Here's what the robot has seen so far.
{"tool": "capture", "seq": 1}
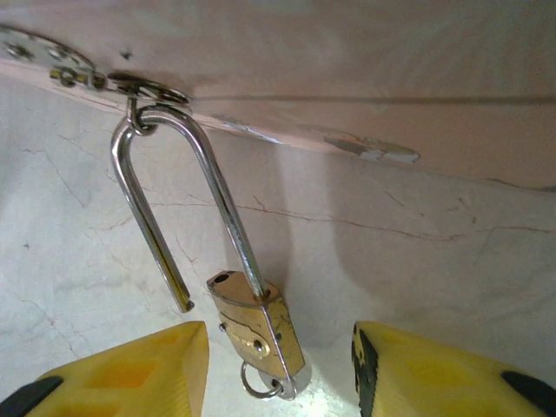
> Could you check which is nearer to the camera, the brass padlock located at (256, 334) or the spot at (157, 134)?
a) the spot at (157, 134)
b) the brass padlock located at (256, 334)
b)
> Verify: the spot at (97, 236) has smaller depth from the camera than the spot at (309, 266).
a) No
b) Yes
a)
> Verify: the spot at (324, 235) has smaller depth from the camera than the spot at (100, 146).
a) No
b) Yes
b)
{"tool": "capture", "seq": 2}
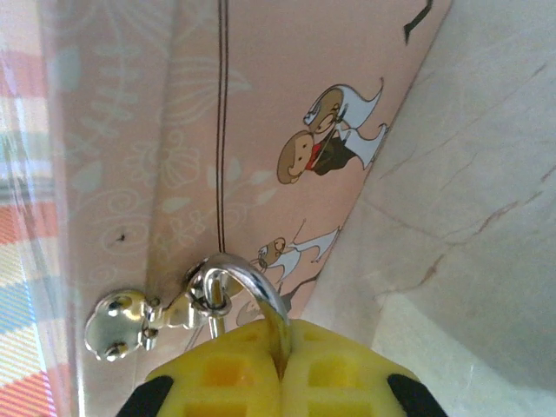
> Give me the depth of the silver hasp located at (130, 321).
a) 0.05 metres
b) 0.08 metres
b)
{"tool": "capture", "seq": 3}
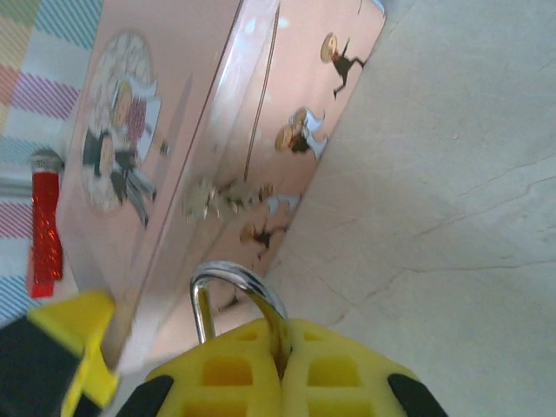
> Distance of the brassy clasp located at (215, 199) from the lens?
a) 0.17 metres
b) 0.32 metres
a)
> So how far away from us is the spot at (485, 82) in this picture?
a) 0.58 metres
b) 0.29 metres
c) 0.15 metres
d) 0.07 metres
c)
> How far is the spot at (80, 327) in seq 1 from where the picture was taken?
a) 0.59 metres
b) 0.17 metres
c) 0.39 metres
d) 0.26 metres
b)
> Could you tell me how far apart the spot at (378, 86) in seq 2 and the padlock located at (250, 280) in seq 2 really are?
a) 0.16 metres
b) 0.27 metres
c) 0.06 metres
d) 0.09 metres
c)
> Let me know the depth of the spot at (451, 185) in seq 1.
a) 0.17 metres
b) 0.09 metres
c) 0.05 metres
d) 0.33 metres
b)
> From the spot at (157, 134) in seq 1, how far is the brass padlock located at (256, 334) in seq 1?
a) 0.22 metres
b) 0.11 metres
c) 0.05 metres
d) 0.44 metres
b)
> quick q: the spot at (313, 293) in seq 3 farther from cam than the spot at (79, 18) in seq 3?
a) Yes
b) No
b)
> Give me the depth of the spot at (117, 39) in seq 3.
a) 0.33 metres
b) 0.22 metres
b)
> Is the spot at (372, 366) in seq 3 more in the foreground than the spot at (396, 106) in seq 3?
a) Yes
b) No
a)
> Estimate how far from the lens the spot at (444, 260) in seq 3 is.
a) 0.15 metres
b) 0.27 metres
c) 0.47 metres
a)
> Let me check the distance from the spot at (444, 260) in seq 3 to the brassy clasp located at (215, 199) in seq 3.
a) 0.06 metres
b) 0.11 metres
b)
